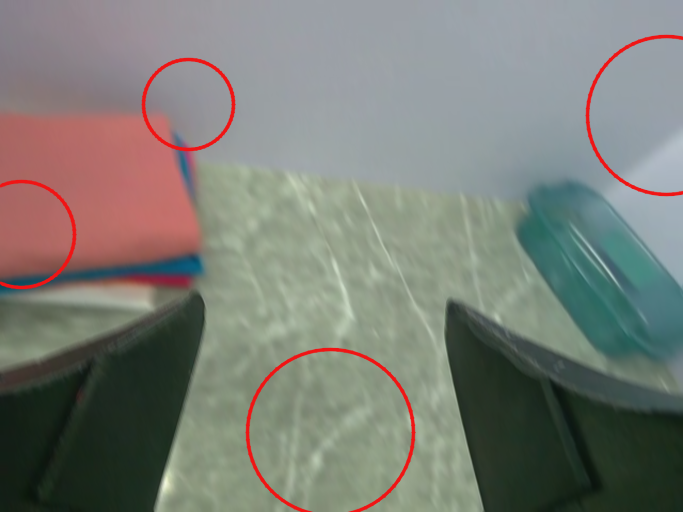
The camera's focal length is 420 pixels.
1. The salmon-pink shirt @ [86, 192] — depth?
Approximately 42.1 centimetres
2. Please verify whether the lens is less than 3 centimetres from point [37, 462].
No
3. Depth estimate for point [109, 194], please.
Approximately 42.5 centimetres
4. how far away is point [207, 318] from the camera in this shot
Approximately 50.4 centimetres
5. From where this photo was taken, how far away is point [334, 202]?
Approximately 69.3 centimetres
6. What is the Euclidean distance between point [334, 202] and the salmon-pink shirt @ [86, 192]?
Approximately 36.9 centimetres
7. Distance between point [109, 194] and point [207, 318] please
Approximately 17.6 centimetres
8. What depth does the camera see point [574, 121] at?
Approximately 72.4 centimetres
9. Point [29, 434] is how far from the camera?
Approximately 6.7 centimetres
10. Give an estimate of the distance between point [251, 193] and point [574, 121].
Approximately 57.1 centimetres
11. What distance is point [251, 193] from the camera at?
Approximately 63.8 centimetres
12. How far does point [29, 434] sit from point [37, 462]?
Approximately 0.6 centimetres
